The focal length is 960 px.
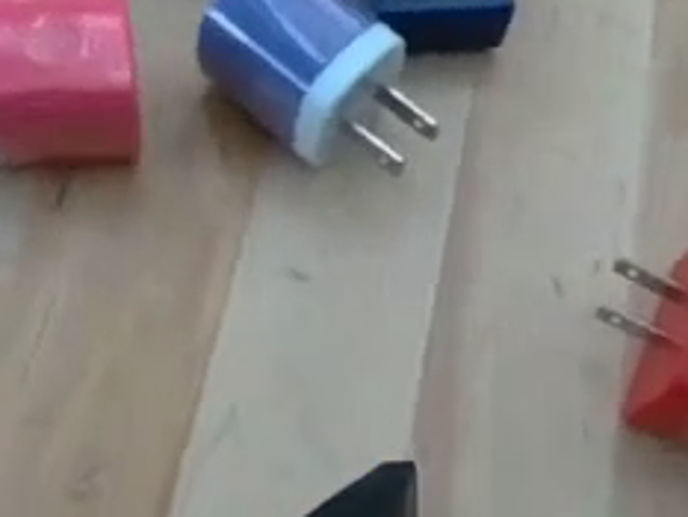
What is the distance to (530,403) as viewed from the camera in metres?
0.206

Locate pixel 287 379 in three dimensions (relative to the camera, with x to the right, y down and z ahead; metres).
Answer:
(-0.011, 0.025, 0.201)

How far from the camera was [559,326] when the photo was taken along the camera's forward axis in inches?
8.45

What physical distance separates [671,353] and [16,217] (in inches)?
5.48

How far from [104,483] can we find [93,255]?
0.047m

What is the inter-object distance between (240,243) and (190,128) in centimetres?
3.0

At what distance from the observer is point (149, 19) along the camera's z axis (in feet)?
0.760

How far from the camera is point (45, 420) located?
0.627 feet

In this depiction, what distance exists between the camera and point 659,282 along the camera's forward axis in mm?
214

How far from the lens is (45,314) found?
200 millimetres

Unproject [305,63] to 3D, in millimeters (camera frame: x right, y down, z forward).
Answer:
(-7, -39, 200)

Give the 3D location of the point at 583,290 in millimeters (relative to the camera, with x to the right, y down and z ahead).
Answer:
(56, 8, 219)

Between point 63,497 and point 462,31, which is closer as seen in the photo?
point 63,497

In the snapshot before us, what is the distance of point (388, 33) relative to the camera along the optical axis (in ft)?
0.669

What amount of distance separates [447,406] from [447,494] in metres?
0.019

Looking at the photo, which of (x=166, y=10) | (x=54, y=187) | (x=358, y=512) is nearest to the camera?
(x=358, y=512)

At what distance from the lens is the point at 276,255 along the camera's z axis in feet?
0.695

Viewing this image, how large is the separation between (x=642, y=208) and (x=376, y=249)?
0.069 meters

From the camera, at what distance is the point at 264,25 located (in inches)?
7.97

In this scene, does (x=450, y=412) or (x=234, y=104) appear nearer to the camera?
(x=450, y=412)

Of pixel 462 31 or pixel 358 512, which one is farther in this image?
pixel 462 31

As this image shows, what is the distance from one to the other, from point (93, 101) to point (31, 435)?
0.064 m

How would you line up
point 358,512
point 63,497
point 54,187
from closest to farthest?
point 358,512 < point 63,497 < point 54,187
